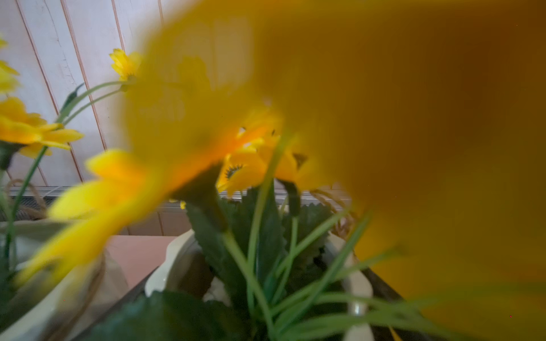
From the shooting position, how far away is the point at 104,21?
1.006ft

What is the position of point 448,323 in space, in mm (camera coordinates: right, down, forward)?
(87, 67, 89)

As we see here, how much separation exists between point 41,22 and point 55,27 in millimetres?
22

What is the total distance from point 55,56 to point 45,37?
2.8 cm

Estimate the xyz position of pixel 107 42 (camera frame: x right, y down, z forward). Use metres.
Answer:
(-0.256, -0.195, 0.317)

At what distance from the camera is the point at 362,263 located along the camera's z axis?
83 mm

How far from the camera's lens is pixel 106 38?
315mm

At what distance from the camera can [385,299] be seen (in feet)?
0.249

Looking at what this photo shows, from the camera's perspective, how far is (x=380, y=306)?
72mm

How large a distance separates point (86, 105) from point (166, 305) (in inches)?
17.41

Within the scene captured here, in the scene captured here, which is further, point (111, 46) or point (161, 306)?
point (111, 46)

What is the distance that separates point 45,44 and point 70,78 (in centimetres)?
5.6

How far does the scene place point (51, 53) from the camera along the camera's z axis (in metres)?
0.327

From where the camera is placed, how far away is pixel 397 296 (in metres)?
0.075

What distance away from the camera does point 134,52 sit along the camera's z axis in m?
0.321

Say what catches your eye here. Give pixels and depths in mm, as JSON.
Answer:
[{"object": "end pot", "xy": [358, 283], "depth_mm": 75}]
